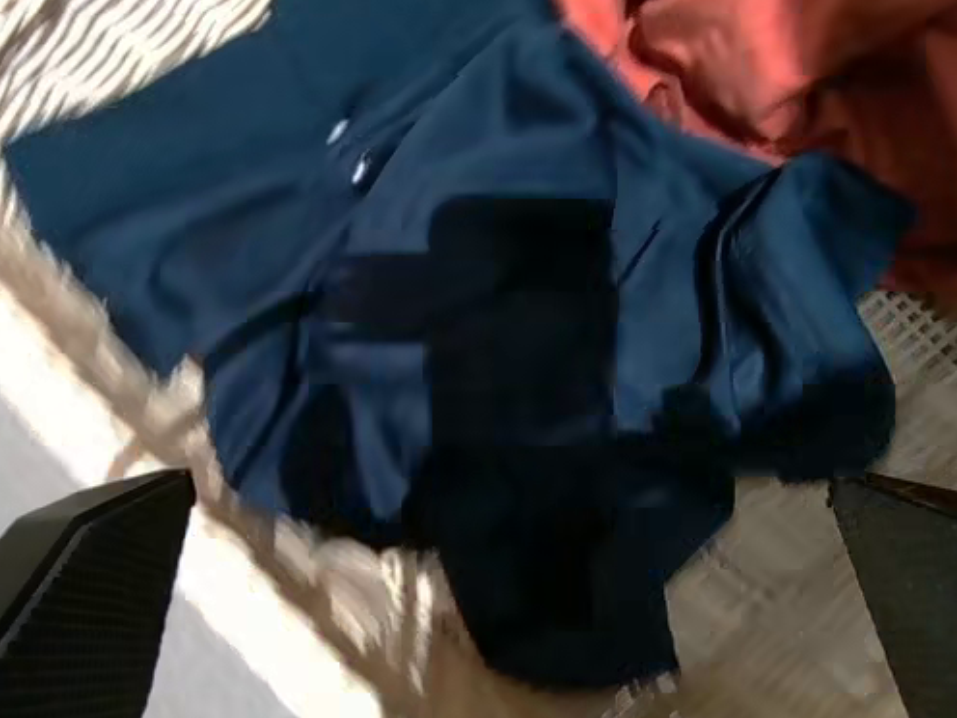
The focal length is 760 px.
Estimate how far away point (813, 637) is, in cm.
25.1
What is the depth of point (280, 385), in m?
0.25
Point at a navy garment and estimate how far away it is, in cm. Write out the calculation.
Location: (452, 317)
Endpoints: (295, 518), (603, 64)
Apparent span = sqrt((603 - 295)^2 + (518 - 64)^2) = 549 px
Actual span: about 17.6 cm
Distance = focal length * actual span / apparent span = 760 * 17.6 / 549 = 24.4 cm
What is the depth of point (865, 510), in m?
0.10
